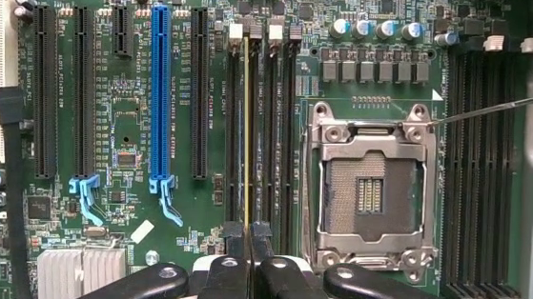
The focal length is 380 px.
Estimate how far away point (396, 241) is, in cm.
20.9
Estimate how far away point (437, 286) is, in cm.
21.7
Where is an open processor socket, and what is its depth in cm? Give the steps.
Pixel: (367, 188)
Endpoints: (319, 192), (435, 191)
Size in the image = √((435 − 319)² + (192 − 191)²) = 116 px
Real size ≈ 6.8 cm
Distance = focal length × real size ÷ size in the image = 380 × 6.8 ÷ 116 = 22.3 cm
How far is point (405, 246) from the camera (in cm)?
20.9
